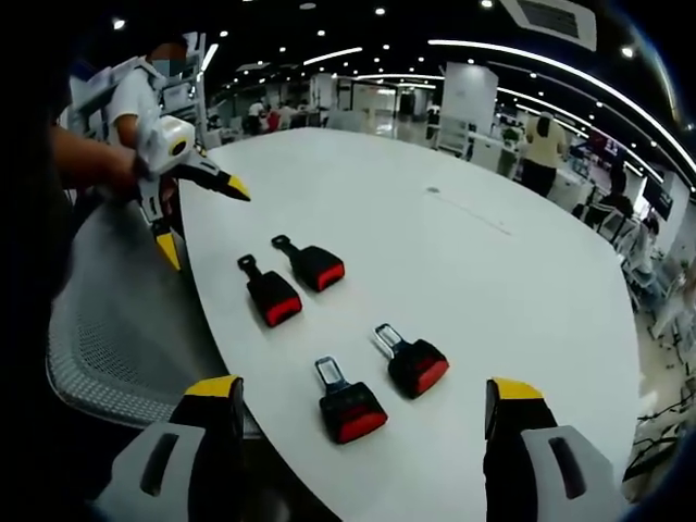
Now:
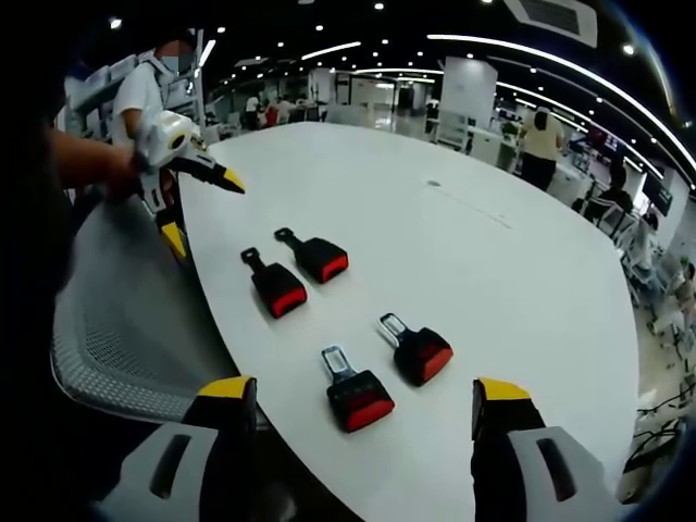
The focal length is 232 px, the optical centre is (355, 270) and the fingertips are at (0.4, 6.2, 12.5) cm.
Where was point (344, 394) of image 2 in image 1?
[337, 405]
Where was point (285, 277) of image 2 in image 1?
[280, 286]
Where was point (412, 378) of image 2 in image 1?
[407, 391]
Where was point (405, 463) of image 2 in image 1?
[398, 475]
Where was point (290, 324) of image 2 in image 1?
[285, 334]
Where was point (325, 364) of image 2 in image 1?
[319, 375]
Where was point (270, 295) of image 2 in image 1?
[265, 304]
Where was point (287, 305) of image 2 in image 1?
[282, 314]
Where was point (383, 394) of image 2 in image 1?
[376, 406]
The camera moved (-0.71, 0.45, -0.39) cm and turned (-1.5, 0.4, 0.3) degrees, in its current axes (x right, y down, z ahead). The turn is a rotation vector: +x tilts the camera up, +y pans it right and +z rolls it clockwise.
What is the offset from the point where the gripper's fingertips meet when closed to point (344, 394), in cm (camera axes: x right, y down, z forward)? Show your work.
In image 1: (337, 405)
Lens distortion: too large to triangulate
Estimated depth ≈ 19.0 cm
Right of the camera ≈ -1.0 cm
Down from the camera ≈ 11.2 cm
From the fingertips = (right, down, depth) − fingertips = (-1.0, 11.2, 19.0) − (0.4, 6.2, 12.5) = (-1.4, 5.0, 6.5) cm
Between the fingers? no
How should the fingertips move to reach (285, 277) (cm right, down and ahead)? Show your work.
In image 1: (280, 286)
Lens distortion: small
Corrected for the turn = (280, 286) rotated by (1.5, -0.4, -0.3) degrees = (278, 280)
Parallax in x = 278 − 285 = -7 px, too small to triangulate
Estimated depth ≈ 28.1 cm
Right of the camera ≈ -8.7 cm
Down from the camera ≈ 0.9 cm
From the fingertips = (right, down, depth) − fingertips = (-8.7, 0.9, 28.1) − (0.4, 6.2, 12.5) = (-9.1, -5.3, 15.6) cm
Between the fingers? no
